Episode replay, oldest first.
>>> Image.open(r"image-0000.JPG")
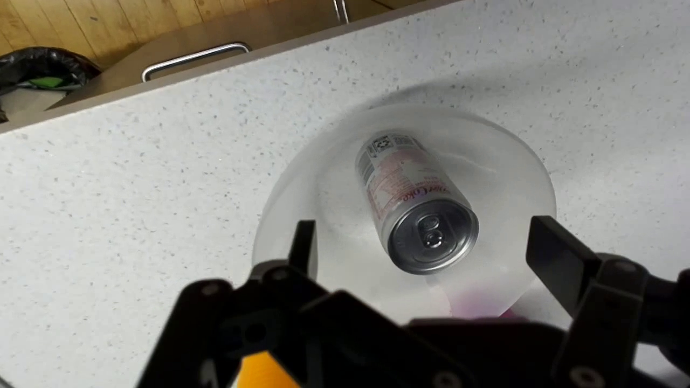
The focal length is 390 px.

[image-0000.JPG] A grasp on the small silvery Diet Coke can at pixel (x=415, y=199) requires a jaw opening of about 5.1 centimeters.
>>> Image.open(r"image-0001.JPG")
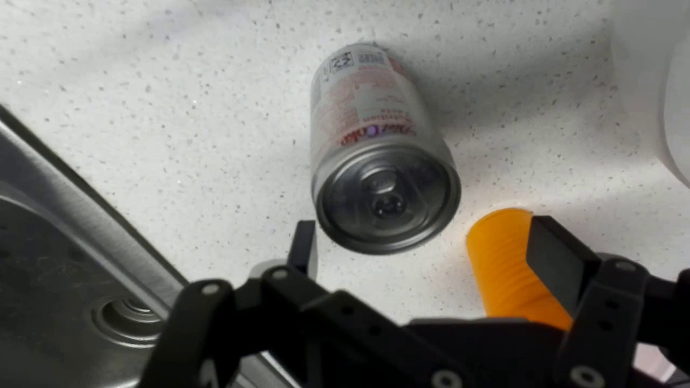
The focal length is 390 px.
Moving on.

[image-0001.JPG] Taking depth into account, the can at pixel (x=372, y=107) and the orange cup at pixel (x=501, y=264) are 16.2 centimeters apart.
